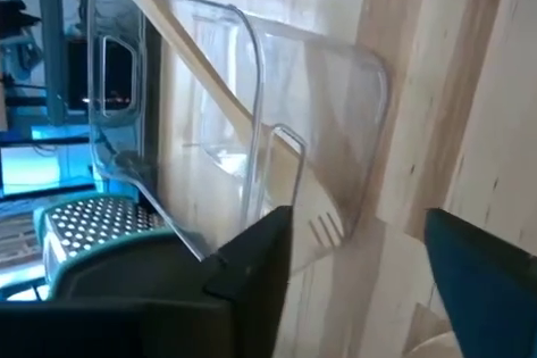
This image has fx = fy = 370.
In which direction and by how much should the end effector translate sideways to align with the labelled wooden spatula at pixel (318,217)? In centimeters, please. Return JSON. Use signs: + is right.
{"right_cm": -1.4}
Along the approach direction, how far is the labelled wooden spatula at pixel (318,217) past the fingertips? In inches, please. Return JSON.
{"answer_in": 6.1}
